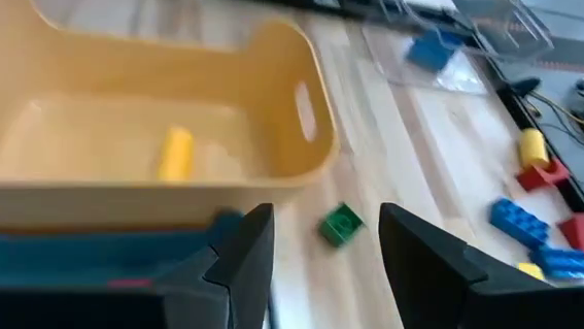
Which has the lower depth value, pixel x=32, y=162 or pixel x=78, y=255?

pixel x=78, y=255

Checking: how far is the green block near x=341, y=225 from pixel x=286, y=302? [millimeters] Digits only.

89

is pixel x=465, y=62 nearer to camera compared to the green block near x=341, y=225

no

As seen in the photo, which lies farther from the camera: pixel x=285, y=142 or pixel x=403, y=99?

pixel x=403, y=99

From where this photo was taken, how far away is pixel x=286, y=302? [millimeters] Digits only.

284

Let me know the depth of pixel x=516, y=191. [millimeters] Digits only.

446

What distance is there between pixel x=32, y=162 and pixel x=78, y=255? [millimeters] Digits only.

108

